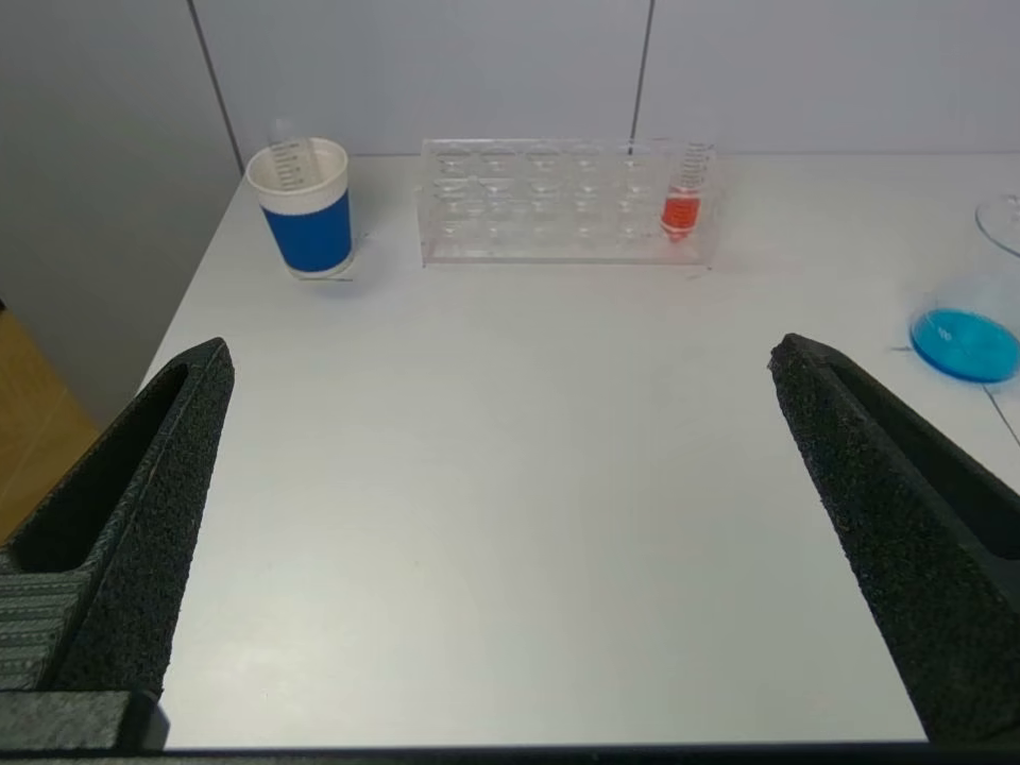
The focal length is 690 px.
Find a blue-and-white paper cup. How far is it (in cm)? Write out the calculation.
Position in the image: (304, 207)
Edge pixels: (262, 210), (348, 206)
Span in the image = sqrt((348 - 262)**2 + (210 - 206)**2) = 86 px
Actual span ~ 6.7 cm
Depth = focal length * actual span / span in the image = 690 * 6.7 / 86 = 53.8 cm
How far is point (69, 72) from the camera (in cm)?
69.1
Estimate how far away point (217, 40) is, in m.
0.639
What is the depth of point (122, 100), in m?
0.712
